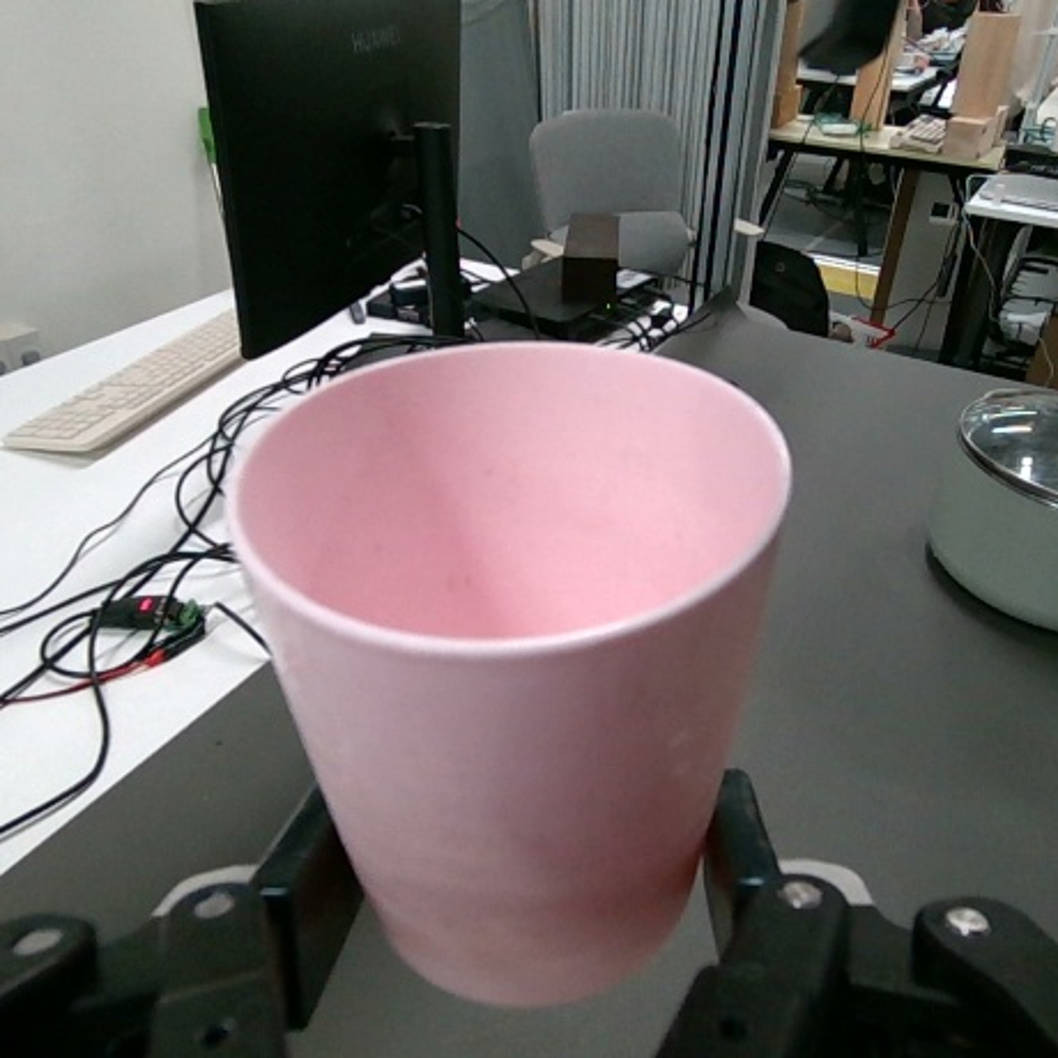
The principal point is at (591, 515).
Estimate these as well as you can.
Input: How is the pink cup positioned relative to the camera? Give its x, y, z in cm, where the axes are x right, y down, z forward.
Output: (-1.5, 0.5, 15.1)
